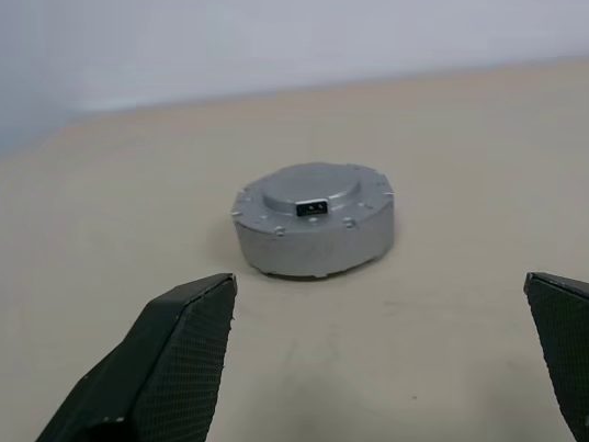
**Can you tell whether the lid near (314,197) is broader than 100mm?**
No

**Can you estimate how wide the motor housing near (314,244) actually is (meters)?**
Roughly 0.081m.

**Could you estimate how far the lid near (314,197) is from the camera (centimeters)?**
Close to 21.1cm.

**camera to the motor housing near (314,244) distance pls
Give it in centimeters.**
About 20.6cm from the camera.

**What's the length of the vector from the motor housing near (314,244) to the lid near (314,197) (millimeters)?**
About 23mm, straight-line.

